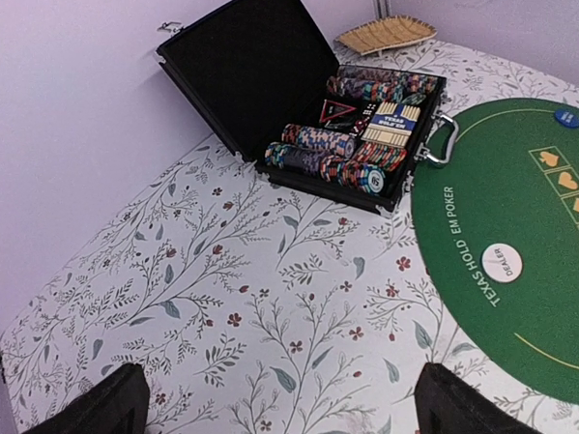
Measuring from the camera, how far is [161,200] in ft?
1.702

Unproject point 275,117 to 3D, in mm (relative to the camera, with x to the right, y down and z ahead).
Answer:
(-20, -153, 489)

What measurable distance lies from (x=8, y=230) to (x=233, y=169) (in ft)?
1.288

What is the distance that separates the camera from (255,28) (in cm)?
45.1

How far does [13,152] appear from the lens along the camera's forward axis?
35.7 cm

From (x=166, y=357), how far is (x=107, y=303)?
0.475 feet

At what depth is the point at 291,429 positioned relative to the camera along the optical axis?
10.50 inches

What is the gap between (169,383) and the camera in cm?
32.3

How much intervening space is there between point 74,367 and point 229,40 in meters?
0.517

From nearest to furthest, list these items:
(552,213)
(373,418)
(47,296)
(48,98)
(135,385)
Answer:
(135,385)
(373,418)
(552,213)
(48,98)
(47,296)

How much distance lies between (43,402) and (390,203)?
552 millimetres

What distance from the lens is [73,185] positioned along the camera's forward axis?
0.455m

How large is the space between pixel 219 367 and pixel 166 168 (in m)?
0.384

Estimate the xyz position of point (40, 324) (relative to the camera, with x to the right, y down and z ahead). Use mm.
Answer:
(-419, 181, 424)

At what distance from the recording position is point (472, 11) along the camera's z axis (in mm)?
575

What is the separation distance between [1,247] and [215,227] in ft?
1.220

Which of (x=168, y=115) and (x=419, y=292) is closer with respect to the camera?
(x=419, y=292)

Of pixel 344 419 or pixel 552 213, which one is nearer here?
pixel 344 419

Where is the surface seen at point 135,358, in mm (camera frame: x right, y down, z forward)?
(-189, 175, 351)

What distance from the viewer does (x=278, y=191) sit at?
0.460 meters

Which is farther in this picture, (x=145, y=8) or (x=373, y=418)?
(x=145, y=8)

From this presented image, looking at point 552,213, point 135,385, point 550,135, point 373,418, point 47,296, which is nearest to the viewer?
point 135,385

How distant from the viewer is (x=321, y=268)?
0.369 meters
